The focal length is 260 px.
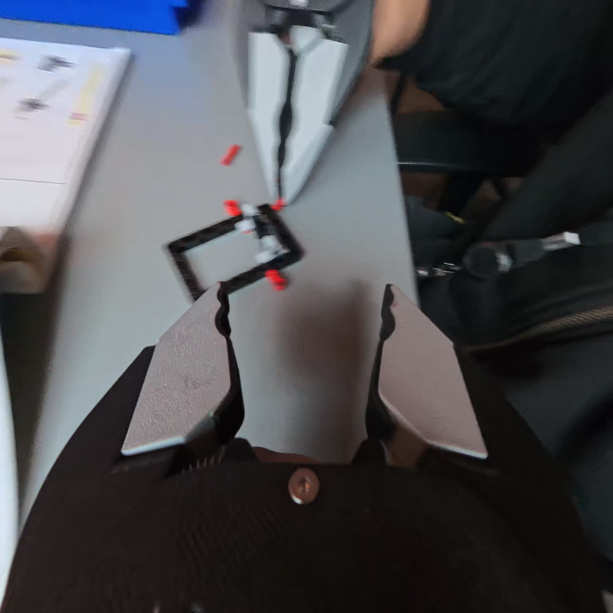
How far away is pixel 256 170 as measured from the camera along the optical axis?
9.06 inches

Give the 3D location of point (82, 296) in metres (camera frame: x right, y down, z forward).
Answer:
(-0.156, -0.007, 0.179)

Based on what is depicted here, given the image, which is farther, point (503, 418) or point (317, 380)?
point (317, 380)

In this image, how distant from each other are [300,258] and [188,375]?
0.465 ft

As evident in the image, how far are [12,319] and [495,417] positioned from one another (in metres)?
0.27

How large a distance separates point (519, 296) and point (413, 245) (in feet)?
0.37

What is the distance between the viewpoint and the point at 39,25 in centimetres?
27.5

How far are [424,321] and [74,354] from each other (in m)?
0.21

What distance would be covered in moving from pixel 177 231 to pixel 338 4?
17.3 cm

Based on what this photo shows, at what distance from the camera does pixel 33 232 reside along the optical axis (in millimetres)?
188

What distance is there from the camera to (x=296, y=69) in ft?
0.59

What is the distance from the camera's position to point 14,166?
0.21 meters

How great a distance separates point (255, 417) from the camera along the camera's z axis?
0.16 meters

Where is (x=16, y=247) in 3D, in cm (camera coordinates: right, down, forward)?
(-18.1, -3.7, 16.0)

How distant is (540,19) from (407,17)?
13.0cm

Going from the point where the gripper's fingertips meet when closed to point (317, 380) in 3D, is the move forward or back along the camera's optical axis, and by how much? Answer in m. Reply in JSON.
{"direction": "forward", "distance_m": 0.020}

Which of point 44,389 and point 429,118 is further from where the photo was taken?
point 429,118

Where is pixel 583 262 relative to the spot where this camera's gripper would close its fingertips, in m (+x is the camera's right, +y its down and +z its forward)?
(0.168, -0.011, 0.004)

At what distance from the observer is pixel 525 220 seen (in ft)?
0.65

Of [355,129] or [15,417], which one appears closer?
[15,417]

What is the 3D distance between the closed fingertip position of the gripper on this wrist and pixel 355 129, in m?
0.20

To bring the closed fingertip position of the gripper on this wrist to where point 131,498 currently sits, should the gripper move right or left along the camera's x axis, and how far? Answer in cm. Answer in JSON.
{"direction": "left", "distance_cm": 3.5}

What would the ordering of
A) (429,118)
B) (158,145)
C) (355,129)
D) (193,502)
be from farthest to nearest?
(429,118), (355,129), (158,145), (193,502)

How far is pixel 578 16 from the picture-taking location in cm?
20.5

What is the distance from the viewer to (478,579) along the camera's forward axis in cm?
3.9

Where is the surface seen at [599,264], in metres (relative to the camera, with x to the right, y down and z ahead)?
(0.171, -0.025, 0.150)

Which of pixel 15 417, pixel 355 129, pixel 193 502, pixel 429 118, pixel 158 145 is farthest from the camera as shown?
pixel 429 118
